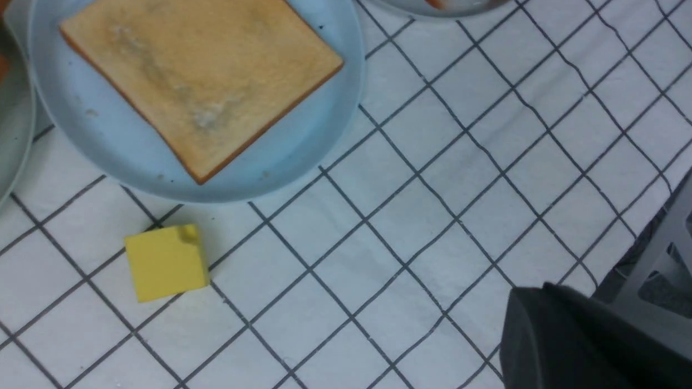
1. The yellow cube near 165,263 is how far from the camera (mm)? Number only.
262
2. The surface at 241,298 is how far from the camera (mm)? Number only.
301
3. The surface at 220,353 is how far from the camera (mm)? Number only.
294
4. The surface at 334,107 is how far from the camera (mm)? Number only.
322
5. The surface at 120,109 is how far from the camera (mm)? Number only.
297
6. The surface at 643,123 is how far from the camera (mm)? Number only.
377
